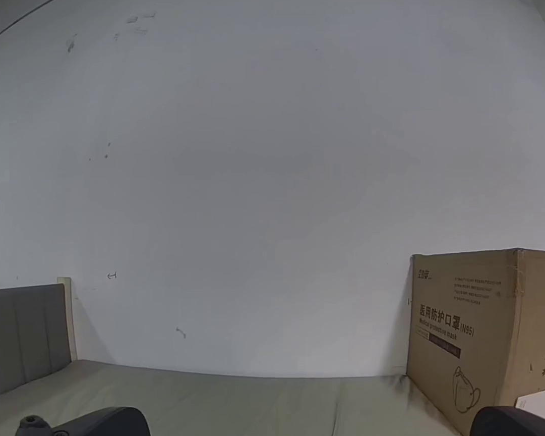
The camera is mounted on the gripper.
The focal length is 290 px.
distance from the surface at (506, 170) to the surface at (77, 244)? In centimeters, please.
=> My estimate is 205.0 cm.
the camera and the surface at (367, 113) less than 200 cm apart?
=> yes
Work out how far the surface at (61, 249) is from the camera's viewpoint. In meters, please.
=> Around 1.163 m.
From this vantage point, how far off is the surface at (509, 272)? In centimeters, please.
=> 45.9 cm.
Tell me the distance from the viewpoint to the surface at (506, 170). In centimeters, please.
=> About 106.1 cm from the camera.
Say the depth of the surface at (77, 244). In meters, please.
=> It's 1.158 m away.
